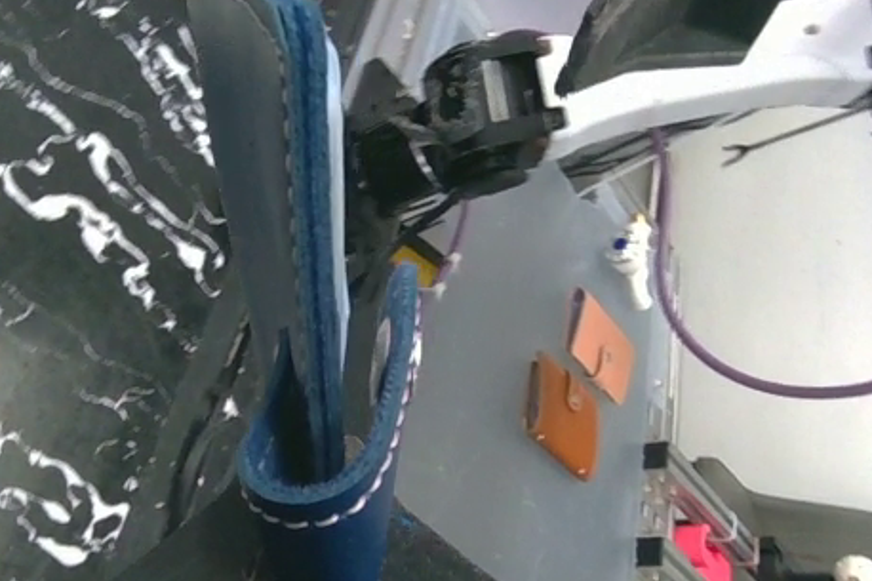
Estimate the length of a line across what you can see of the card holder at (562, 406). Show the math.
True size: about 8.8 cm
Edges: (562, 366), (562, 465)
Size in the image = 465 - 366 = 99 px
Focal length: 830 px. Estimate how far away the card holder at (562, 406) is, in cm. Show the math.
Depth = focal length * true size / size in the image = 830 * 8.8 / 99 = 73.8 cm
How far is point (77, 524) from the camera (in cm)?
38.9
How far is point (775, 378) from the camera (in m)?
2.551
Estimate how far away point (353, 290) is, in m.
0.555
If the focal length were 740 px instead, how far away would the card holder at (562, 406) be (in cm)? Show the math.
Depth = focal length * true size / size in the image = 740 * 8.8 / 99 = 65.8 cm
